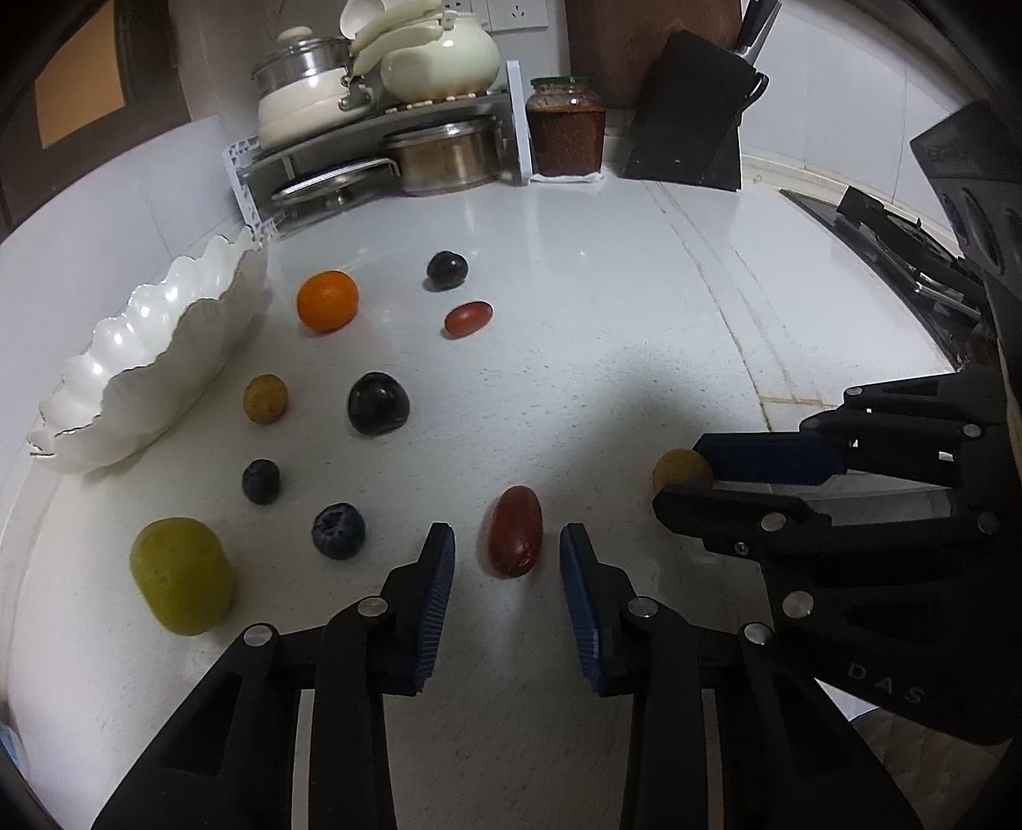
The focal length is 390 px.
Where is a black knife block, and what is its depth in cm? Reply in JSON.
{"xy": [690, 122], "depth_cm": 33.7}
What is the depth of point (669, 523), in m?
0.12
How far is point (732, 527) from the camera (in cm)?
9.5
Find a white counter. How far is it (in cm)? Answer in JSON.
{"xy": [607, 358], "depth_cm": 19.6}
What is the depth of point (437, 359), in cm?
21.0
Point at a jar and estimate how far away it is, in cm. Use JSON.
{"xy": [565, 134], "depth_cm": 37.5}
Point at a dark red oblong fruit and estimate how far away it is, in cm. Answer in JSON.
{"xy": [515, 539], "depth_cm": 12.4}
